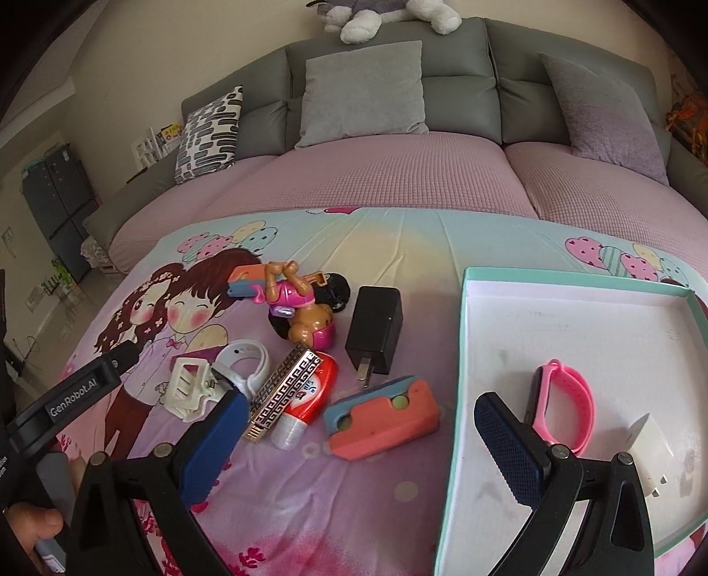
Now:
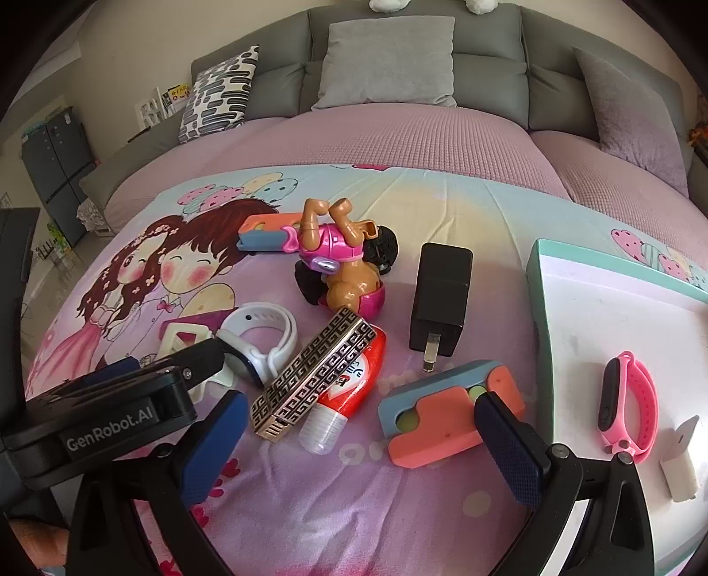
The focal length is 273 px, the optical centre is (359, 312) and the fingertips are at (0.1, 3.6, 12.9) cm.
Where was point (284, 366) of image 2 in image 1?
[260, 387]
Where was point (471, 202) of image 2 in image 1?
[422, 237]
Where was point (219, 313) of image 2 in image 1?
[216, 349]
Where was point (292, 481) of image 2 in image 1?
[267, 471]
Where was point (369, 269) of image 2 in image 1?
[321, 310]
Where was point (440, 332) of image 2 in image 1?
[370, 356]
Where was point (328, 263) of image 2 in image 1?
[286, 310]
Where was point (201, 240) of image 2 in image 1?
[199, 287]
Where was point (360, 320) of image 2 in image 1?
[307, 351]
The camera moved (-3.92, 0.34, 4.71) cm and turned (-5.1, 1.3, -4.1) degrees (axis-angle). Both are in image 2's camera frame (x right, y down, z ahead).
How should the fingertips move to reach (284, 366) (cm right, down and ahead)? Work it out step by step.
Same point in image 1: (260, 387)
Lens distortion: too large to triangulate
Depth ≈ 14.0 cm
Right of the camera ≈ -4.0 cm
Down from the camera ≈ 2.9 cm
From the fingertips = (right, down, depth) - fingertips = (-4.0, 2.9, 14.0) - (0.1, 3.6, 12.9) = (-4.1, -0.7, 1.1) cm
Between the fingers? maybe
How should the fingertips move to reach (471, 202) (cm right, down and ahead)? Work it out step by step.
Same point in image 1: (422, 237)
Lens distortion: too large to triangulate
Depth ≈ 23.2 cm
Right of the camera ≈ 10.9 cm
Down from the camera ≈ -10.6 cm
From the fingertips = (right, down, depth) - fingertips = (10.9, -10.6, 23.2) - (0.1, 3.6, 12.9) = (10.8, -14.2, 10.3) cm
Between the fingers? no
